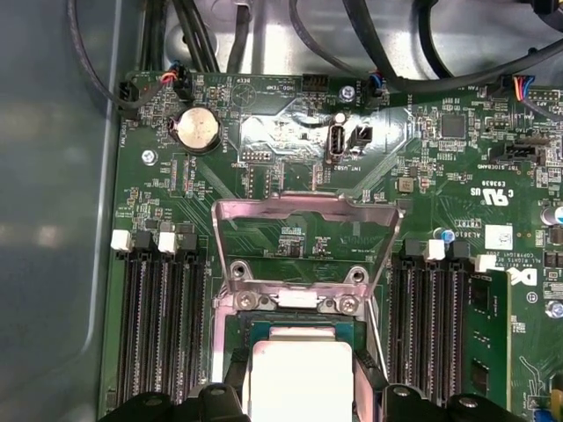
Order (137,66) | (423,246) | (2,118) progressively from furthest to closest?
(137,66) → (423,246) → (2,118)

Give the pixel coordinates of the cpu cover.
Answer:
(303, 210)

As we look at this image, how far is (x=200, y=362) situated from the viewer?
0.160m

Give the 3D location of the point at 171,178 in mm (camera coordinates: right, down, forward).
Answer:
(-53, -18, 168)

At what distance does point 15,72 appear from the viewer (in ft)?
0.353

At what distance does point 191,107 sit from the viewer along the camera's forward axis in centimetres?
16.8

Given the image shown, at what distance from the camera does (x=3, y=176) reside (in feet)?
0.345

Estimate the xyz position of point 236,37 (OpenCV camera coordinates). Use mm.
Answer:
(-25, -97, 188)

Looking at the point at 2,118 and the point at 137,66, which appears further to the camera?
the point at 137,66

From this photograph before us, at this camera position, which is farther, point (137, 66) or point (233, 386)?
point (137, 66)

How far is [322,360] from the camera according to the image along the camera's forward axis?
14.1 centimetres

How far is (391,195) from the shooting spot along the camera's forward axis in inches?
6.54

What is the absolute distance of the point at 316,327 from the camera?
150mm

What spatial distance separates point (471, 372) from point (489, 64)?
15.4 cm

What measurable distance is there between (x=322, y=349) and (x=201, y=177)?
3.76 inches

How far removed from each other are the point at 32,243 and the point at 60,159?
3.3cm

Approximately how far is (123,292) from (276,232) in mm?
76

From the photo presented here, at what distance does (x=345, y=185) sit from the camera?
0.167 metres

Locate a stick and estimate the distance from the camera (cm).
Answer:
[483, 326], 14.2 cm

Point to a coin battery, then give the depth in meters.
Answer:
(198,131), 0.163 meters
